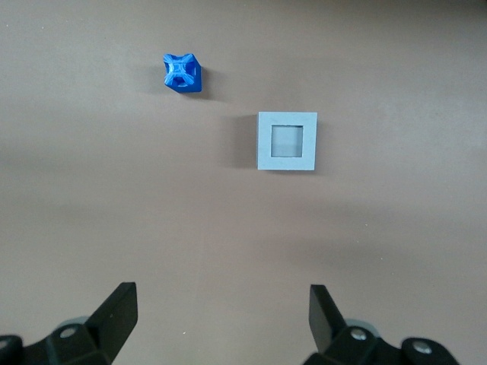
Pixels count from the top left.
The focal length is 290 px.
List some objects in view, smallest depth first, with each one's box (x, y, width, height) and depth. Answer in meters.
blue plastic cube: [164, 53, 38, 40], 0.427 m
light blue square box: [256, 112, 61, 58], 0.460 m

